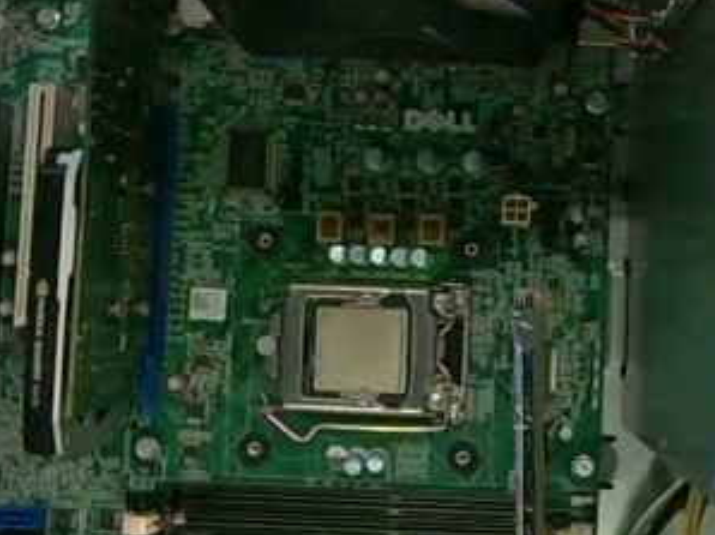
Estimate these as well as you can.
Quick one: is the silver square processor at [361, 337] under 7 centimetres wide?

yes

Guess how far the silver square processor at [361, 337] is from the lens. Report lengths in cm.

Measured from the camera, the silver square processor at [361, 337] is 33.8 centimetres away.

